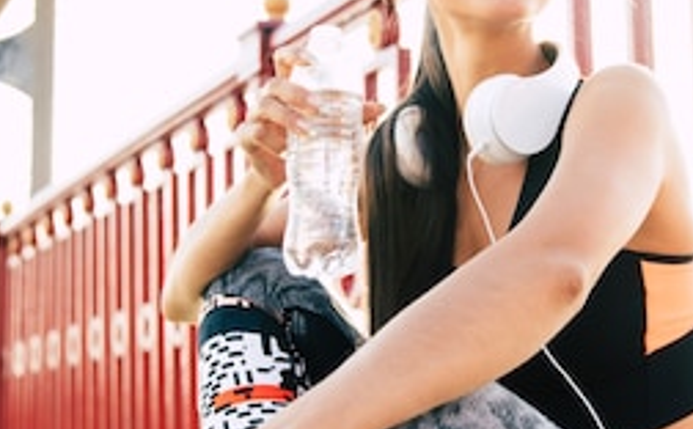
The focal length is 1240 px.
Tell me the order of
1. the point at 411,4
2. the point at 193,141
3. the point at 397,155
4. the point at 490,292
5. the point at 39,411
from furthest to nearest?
the point at 39,411 → the point at 193,141 → the point at 411,4 → the point at 397,155 → the point at 490,292

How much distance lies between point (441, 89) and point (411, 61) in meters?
1.10

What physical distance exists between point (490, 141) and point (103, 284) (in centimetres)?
359

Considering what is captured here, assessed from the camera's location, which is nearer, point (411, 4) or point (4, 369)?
point (411, 4)

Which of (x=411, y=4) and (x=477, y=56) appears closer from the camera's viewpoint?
(x=477, y=56)

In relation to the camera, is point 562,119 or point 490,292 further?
point 562,119

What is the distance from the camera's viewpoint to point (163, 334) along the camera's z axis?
13.6ft

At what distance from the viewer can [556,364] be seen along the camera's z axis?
4.58 ft

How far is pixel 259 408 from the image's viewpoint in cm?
143

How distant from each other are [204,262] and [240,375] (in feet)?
0.89

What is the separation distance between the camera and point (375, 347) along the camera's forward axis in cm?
114

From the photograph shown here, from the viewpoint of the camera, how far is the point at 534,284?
1174 mm

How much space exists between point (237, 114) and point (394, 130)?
1.99 meters

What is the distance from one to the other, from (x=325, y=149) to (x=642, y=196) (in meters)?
0.46

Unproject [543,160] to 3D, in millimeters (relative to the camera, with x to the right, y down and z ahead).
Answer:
(238, -65, 1489)

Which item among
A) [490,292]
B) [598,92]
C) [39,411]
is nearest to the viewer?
[490,292]

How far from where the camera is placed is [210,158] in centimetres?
394

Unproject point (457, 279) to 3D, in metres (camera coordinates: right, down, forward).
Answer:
(0.11, 0.06, 1.19)

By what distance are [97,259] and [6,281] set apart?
5.61ft

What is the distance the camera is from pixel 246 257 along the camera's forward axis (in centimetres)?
165

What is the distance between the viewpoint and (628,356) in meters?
1.41

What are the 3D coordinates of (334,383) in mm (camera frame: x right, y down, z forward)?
(-10, 152, 1122)

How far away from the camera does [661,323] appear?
1419mm
